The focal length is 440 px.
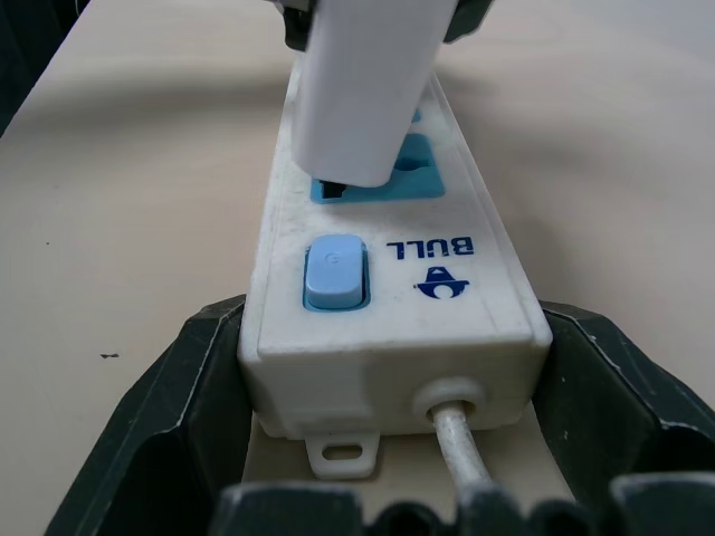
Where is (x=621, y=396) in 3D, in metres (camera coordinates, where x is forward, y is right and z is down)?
(0.062, 0.038, 0.018)

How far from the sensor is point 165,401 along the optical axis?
60 millimetres

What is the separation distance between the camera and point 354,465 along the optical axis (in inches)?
3.54

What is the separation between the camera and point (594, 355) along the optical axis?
6.7 cm

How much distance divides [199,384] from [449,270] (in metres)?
0.05

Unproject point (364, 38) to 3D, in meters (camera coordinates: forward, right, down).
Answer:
(0.073, 0.002, -0.038)

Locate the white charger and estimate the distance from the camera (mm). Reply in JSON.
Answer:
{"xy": [364, 88], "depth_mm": 81}

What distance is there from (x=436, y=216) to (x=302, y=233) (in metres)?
0.03

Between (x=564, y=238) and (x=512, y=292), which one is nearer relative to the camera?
(x=512, y=292)

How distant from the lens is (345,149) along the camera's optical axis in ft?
0.30

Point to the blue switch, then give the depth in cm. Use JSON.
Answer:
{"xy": [334, 271], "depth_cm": 8.1}

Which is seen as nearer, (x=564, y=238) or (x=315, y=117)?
(x=315, y=117)

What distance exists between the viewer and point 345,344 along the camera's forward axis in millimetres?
73

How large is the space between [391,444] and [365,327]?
37mm

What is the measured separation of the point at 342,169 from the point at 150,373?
5.6 cm

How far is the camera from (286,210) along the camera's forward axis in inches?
3.96

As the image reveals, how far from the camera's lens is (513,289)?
0.264 feet

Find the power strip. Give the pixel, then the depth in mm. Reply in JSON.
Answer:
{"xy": [391, 303], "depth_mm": 80}

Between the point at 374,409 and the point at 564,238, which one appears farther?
the point at 564,238

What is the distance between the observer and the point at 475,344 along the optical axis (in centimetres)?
7.3
